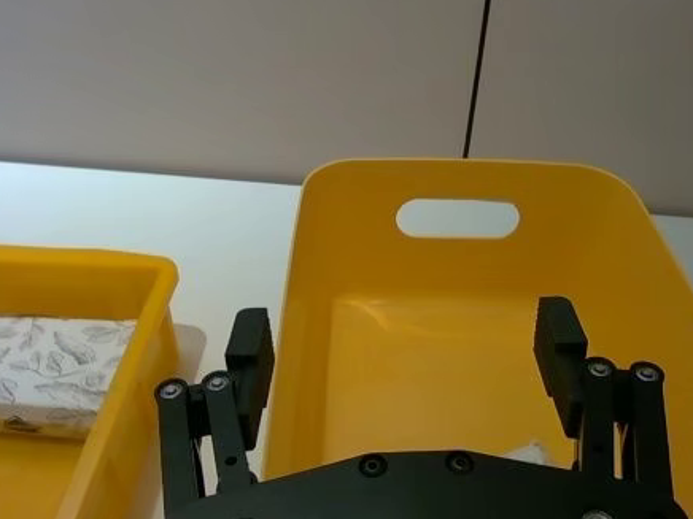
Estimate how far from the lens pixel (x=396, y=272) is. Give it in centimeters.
44.2 cm.
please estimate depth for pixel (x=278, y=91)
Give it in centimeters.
50.5 cm.
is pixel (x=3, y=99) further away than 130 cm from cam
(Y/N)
N.
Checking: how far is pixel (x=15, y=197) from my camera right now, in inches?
21.2 in.
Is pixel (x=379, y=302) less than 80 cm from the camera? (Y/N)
Y.
